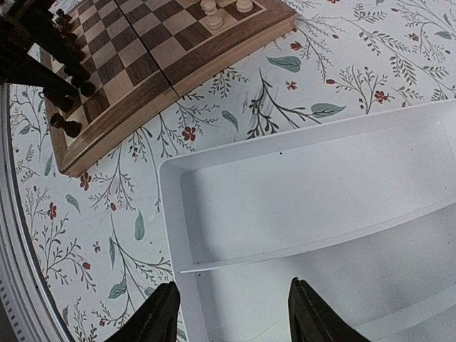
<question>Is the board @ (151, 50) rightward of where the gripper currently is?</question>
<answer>no</answer>
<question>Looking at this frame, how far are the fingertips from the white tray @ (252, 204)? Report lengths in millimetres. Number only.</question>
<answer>99</answer>
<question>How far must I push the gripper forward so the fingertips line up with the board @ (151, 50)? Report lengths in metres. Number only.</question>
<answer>0.18</answer>
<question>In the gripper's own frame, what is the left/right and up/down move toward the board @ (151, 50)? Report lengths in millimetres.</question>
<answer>left 78 and up 104</answer>
